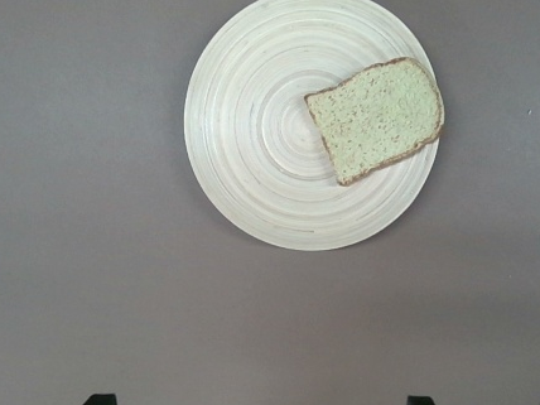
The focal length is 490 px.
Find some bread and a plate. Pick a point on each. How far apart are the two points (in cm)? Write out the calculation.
Bread: at (377, 117), depth ≈ 56.6 cm
Plate: at (293, 44), depth ≈ 58.1 cm
Gap in the image plane ≈ 13.4 cm
Depth gap = 58.1 - 56.6 = 1.5 cm
Total distance = √(gap in the image plane² + depth gap²) = √(13.4² + 1.5²) = 13.5 cm
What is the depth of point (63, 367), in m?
0.671
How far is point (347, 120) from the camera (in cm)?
57.6
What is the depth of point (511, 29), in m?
0.584
